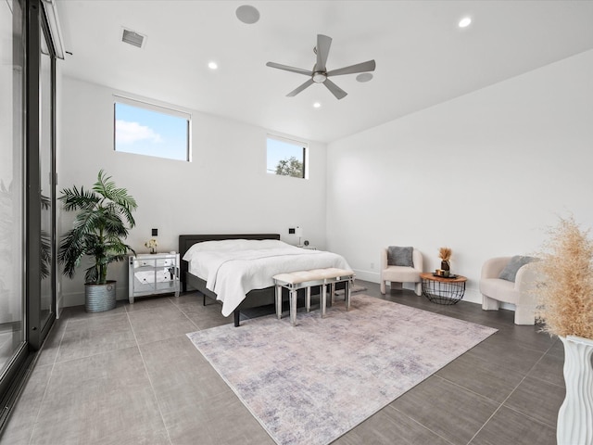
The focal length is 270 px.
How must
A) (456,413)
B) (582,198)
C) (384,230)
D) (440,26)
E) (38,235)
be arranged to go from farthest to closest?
(384,230), (582,198), (440,26), (38,235), (456,413)

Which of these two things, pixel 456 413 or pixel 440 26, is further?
pixel 440 26

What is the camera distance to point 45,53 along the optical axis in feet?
9.62

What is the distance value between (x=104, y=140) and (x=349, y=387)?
15.6 feet

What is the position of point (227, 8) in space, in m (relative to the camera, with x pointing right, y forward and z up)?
(-0.67, 2.67, 2.08)

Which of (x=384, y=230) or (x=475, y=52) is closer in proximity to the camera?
(x=475, y=52)

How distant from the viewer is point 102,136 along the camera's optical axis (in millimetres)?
4238

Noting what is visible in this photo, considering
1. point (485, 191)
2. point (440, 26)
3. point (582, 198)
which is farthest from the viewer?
point (485, 191)

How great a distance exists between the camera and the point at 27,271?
234 cm

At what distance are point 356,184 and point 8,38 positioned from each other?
18.3ft

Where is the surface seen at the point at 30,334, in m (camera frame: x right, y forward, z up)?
(-2.34, 2.42, -0.98)

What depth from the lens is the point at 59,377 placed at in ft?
6.84

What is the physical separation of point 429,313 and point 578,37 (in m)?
3.62

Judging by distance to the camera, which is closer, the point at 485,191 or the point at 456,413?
the point at 456,413

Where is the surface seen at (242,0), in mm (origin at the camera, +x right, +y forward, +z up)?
(-507, 2566, 2075)

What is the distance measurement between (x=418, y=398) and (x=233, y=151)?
5.01 metres

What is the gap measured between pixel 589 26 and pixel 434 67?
1.47m

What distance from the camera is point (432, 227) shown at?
4898mm

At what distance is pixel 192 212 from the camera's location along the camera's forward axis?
5055 mm

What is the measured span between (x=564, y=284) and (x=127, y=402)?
249cm

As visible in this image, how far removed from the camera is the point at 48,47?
9.92 feet

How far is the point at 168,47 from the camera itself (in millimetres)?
3264

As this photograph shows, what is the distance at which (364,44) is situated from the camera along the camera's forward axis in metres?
3.15
